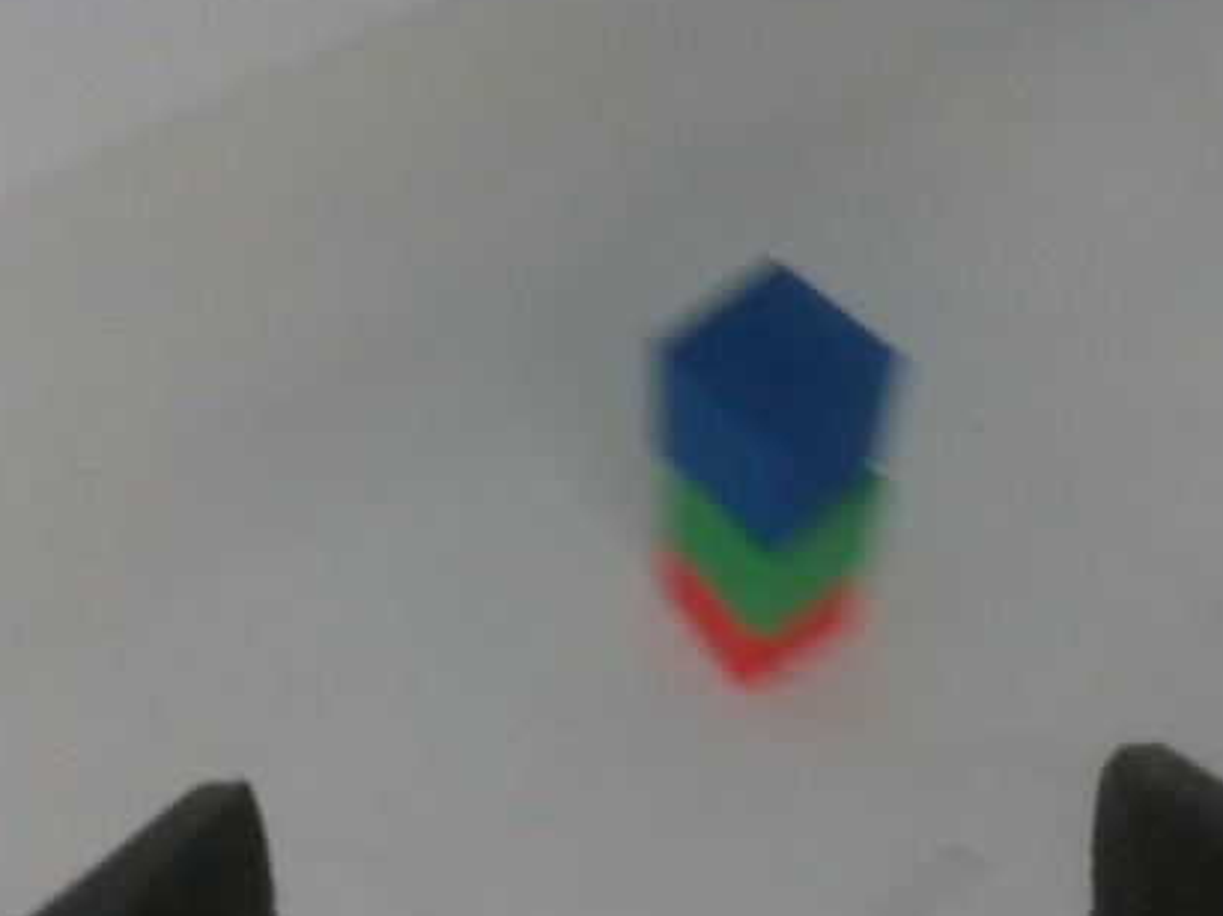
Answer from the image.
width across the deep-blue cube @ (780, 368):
63 millimetres
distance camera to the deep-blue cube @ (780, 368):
362 millimetres
